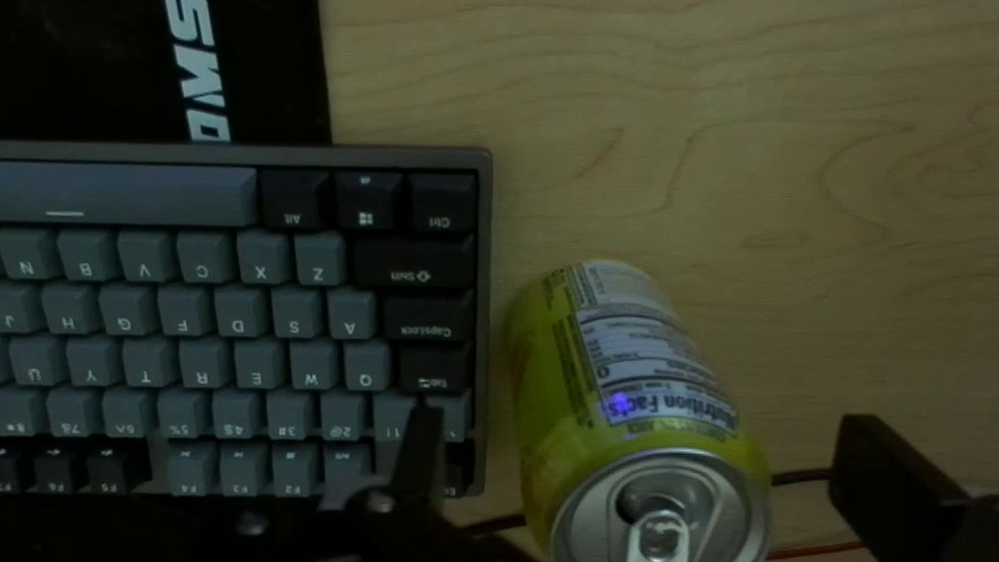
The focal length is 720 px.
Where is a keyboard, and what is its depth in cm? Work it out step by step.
Pixel: (128, 320)
Edge pixels: (182, 495), (188, 145)
Size in the image = sqrt((188 - 182)^2 + (495 - 145)^2) = 350 px
Real size ≈ 13.0 cm
Depth = focal length * real size / size in the image = 720 * 13.0 / 350 = 26.7 cm
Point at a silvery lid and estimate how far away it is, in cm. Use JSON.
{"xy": [728, 532], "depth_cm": 18.5}
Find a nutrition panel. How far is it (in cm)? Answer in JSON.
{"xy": [643, 360], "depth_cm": 20.2}
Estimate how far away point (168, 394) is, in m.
0.27
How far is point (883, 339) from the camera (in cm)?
29.5
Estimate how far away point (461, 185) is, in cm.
24.2
